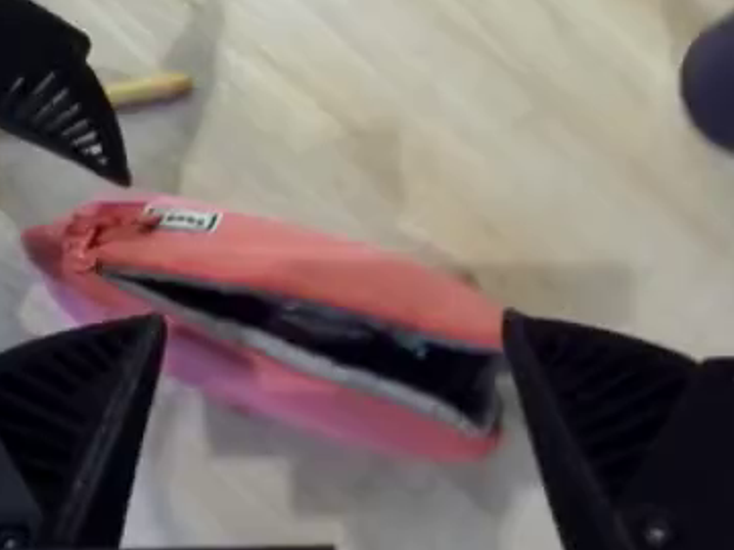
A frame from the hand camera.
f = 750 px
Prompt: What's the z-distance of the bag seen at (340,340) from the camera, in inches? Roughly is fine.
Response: 12 in

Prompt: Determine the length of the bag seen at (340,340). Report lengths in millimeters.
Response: 212 mm

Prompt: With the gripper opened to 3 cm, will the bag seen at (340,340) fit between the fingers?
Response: no

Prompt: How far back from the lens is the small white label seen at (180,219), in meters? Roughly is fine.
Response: 0.32 m

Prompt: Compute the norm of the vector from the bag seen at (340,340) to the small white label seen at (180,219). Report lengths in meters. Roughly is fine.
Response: 0.09 m

